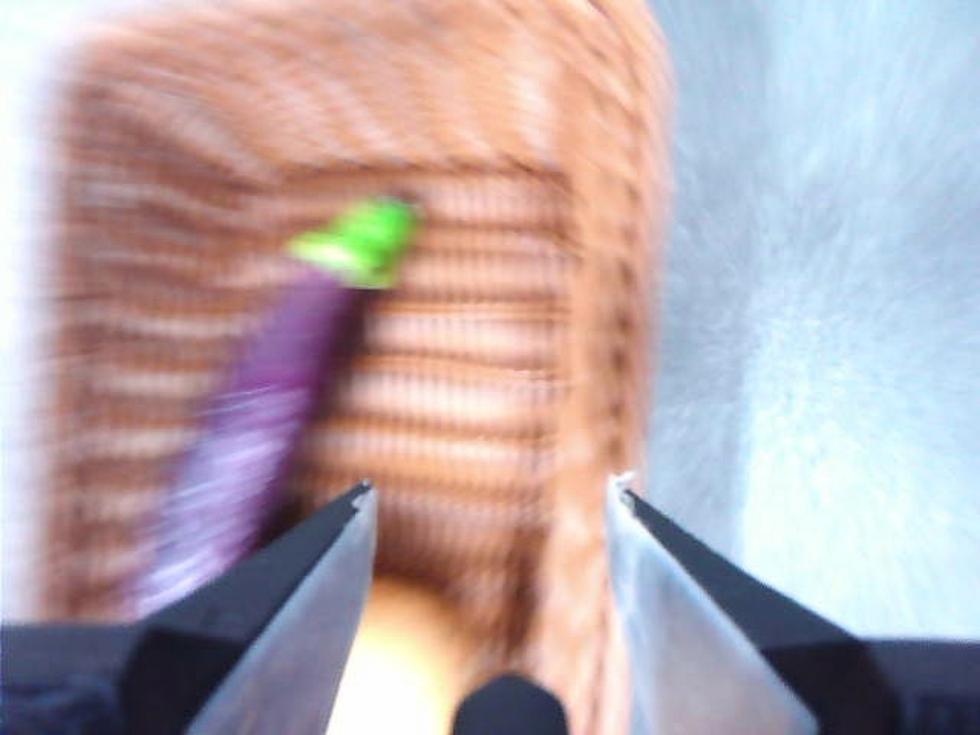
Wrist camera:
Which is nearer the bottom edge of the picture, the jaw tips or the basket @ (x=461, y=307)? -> The jaw tips are closer to the bottom edge than the basket @ (x=461, y=307).
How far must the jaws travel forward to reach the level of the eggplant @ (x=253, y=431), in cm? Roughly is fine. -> Approx. 7 centimetres.
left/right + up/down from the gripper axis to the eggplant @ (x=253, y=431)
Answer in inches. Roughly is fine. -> Left: 3 inches, down: 1 inch.
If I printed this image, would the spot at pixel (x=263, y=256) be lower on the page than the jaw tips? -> No.
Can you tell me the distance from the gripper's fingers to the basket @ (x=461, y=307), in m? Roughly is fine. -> Approx. 0.11 metres.
